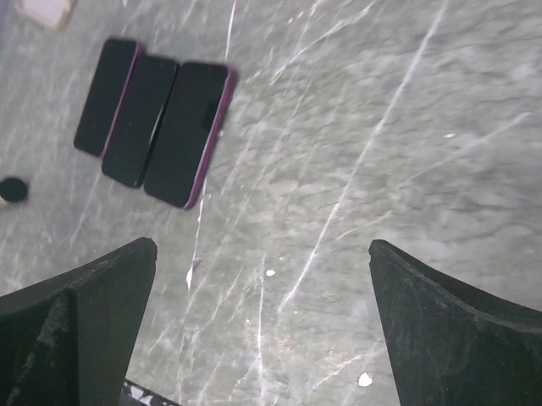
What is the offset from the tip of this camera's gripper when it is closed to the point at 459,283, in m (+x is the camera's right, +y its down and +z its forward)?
(0.055, 0.004, -0.052)

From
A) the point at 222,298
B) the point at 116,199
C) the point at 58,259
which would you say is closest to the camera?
the point at 222,298

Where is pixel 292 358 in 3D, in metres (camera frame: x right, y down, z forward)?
(0.017, 0.121, 0.287)

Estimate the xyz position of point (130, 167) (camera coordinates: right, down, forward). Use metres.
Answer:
(-0.153, -0.039, 0.402)

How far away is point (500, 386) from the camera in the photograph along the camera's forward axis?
0.206ft

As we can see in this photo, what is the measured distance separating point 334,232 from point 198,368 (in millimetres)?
175

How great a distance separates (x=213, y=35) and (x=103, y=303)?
1.114 ft

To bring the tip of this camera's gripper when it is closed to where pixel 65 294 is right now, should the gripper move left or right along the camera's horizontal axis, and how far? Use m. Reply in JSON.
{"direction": "left", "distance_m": 0.046}

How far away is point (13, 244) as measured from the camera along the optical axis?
20.15 inches

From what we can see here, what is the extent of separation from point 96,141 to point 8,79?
29.9 centimetres

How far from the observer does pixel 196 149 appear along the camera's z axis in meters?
0.356

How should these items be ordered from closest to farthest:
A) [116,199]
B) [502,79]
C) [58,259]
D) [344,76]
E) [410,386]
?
[410,386] < [502,79] < [344,76] < [116,199] < [58,259]

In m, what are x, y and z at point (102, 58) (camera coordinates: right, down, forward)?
(-0.208, -0.178, 0.452)

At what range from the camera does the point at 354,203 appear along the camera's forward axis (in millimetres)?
280

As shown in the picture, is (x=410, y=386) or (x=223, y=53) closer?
(x=410, y=386)

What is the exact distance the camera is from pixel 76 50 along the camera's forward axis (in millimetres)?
505

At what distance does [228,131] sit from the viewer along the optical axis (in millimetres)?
351

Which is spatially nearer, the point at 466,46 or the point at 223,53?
the point at 466,46

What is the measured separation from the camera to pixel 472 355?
0.233 feet

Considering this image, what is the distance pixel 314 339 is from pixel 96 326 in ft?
0.678

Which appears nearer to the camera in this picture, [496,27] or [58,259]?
[496,27]

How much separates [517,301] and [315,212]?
0.146 m

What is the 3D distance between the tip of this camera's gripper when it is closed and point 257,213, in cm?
17.2

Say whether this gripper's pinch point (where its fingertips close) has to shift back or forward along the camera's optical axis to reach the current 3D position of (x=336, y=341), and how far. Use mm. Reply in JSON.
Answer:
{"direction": "forward", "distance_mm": 122}

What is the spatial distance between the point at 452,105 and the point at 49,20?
588mm

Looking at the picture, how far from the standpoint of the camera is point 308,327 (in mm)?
283

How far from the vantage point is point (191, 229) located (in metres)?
0.356
